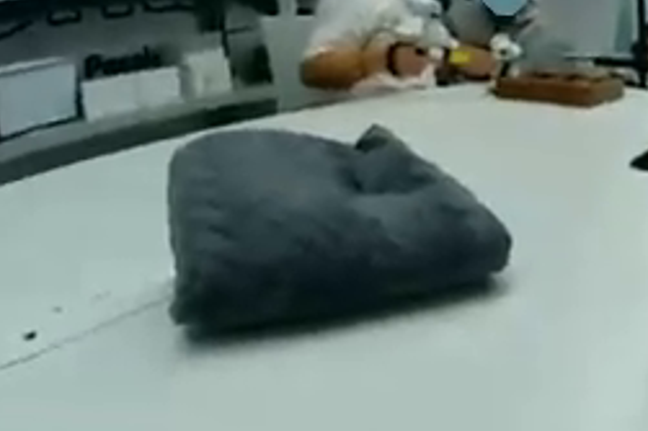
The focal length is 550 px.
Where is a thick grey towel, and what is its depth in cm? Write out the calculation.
Pixel: (290, 225)
Opposite edges: (172, 231), (499, 222)
Apparent span = √((499 - 172)² + (231 - 222)²) = 327 px
Actual span ≈ 19.1 cm
Distance = focal length · actual span / apparent span = 550 · 19.1 / 327 = 32.1 cm
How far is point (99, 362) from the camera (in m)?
0.28
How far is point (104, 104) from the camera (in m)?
2.02
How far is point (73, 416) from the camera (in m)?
0.23
